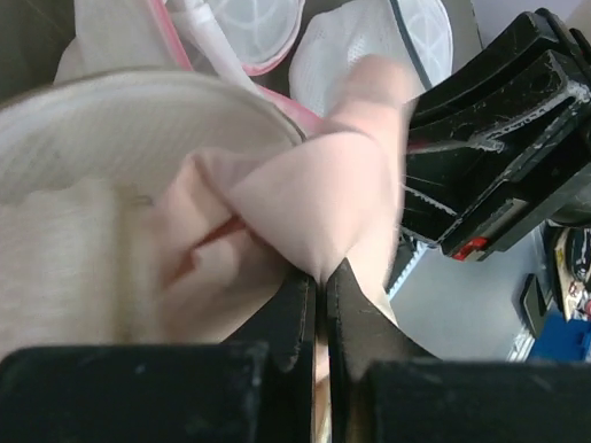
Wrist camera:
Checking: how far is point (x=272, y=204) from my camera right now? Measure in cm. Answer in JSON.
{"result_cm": 11.5}
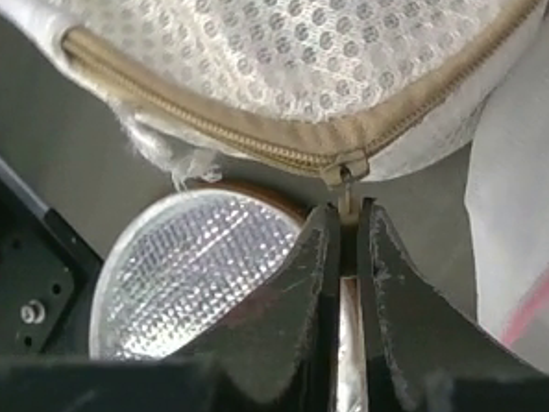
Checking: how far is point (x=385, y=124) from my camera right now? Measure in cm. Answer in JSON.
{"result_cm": 13.7}
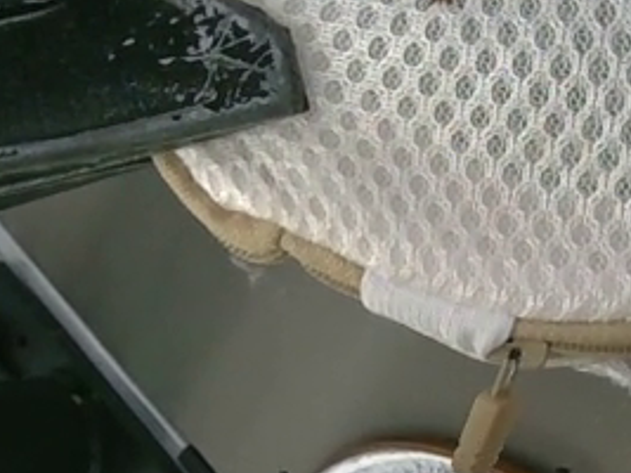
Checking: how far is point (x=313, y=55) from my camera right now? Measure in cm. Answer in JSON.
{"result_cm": 14.4}
